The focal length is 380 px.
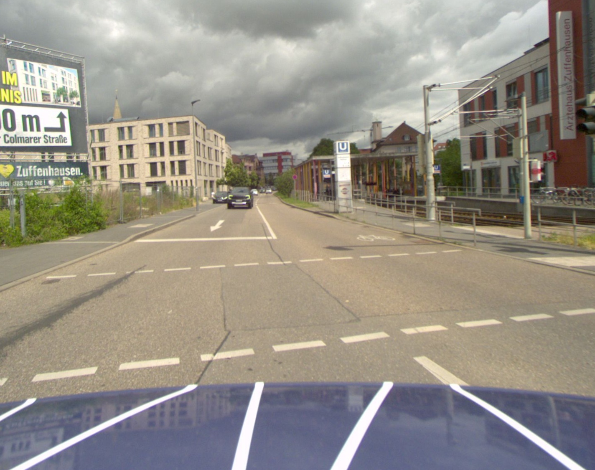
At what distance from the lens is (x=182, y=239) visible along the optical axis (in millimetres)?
12717

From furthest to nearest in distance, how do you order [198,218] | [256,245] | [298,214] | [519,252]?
[298,214]
[198,218]
[256,245]
[519,252]

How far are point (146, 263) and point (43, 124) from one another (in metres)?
9.87

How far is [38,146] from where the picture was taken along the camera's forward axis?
45.7 feet

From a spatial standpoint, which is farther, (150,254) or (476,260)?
(150,254)

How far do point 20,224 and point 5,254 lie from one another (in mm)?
1296

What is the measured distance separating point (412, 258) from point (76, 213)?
37.0 feet

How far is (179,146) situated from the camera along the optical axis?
6227 centimetres

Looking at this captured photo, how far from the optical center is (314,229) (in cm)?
1527

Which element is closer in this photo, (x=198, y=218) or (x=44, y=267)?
(x=44, y=267)

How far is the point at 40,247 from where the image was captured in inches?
427

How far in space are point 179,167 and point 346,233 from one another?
5460 centimetres

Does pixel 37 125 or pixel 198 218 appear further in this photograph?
pixel 198 218

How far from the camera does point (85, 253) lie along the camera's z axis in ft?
32.0

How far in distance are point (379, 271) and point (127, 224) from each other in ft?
42.7

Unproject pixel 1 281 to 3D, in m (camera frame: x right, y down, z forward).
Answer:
(-5.76, 0.90, 6.95)

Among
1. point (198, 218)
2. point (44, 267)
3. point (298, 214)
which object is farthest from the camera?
point (298, 214)

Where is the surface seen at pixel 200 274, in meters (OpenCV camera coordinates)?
(-1.98, 0.77, 7.57)

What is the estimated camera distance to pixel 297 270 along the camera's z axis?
310 inches

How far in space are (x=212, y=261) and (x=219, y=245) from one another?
8.40 feet

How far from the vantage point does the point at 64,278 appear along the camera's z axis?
7.27 metres

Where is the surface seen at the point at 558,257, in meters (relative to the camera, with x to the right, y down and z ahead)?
(5.65, 0.43, 9.13)

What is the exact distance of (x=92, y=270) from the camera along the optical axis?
319 inches
